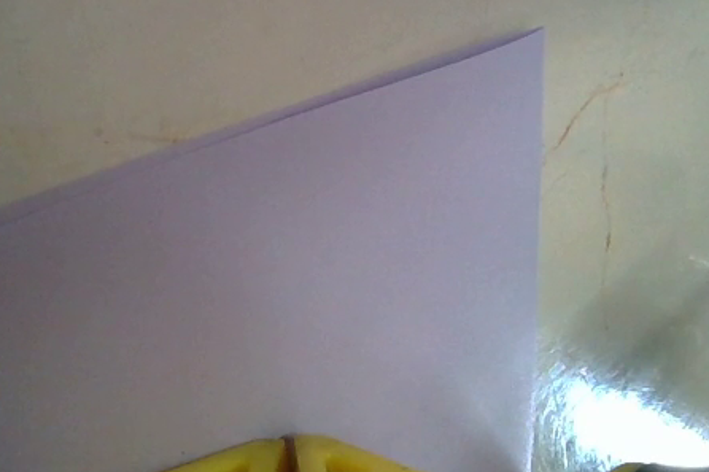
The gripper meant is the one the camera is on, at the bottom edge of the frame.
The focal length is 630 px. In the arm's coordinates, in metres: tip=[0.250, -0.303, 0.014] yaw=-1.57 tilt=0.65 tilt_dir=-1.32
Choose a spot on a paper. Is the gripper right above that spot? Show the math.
Paper: pixel (320, 270)
Going straight down, the gripper lands at: (279, 466)
Error right in the picture ≈ 0.007 m
Error up in the picture ≈ 0.030 m
Picture right, in the arm's axes = (cos(yaw), sin(yaw)) = (cos(-1.57), sin(-1.57)) = (0.001, -1.000)
Picture up, in the arm's axes = (-sin(yaw), cos(yaw)) = (1.000, 0.001)
Move = error right × picture right + error up × picture up = 0.007 × (0.001, -1.000) + 0.030 × (1.000, 0.001) = (0.030, -0.007) m
New position = tip + move = (0.250, -0.303) + (0.030, -0.007) = (0.280, -0.310) m
Length of the move = √(0.030² + (-0.007)²) = 0.031 m
Lined up (within 0.02 m)? 0.031 ≥ 0.02, so no
